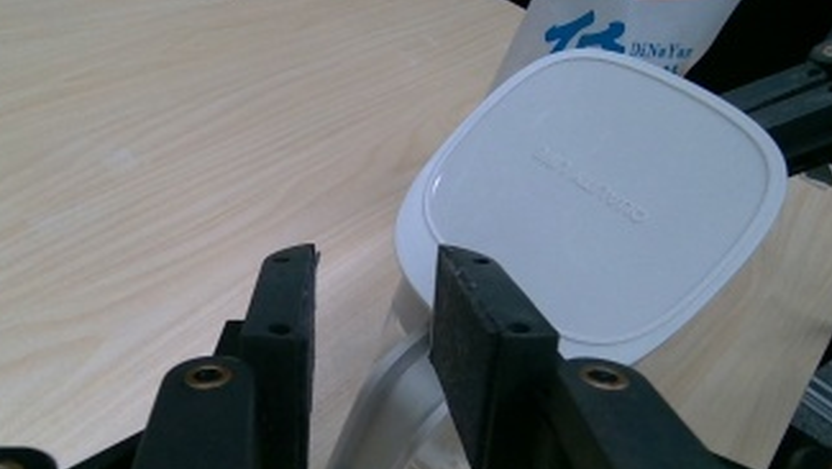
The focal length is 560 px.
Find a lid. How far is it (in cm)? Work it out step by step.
Pixel: (605, 178)
Edges: (448, 138), (727, 278)
Span in pixels = sqrt((727 - 448)^2 + (278 - 138)^2) = 312 px
Physical span ≈ 8.4 cm
Depth = focal length * physical span / span in pixels = 560 * 8.4 / 312 = 15.1 cm
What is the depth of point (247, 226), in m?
0.29
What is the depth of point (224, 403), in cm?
7.1
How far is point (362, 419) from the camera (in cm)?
15.9
